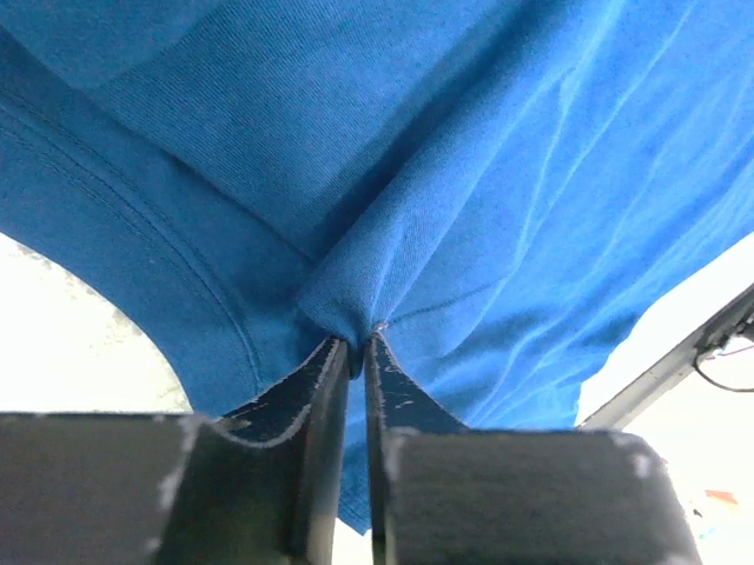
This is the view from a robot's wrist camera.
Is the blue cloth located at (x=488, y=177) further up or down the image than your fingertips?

up

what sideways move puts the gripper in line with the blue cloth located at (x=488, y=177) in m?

right 0.044 metres

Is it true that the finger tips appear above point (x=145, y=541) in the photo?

yes

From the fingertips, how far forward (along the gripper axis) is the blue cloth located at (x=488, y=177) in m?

0.049 metres

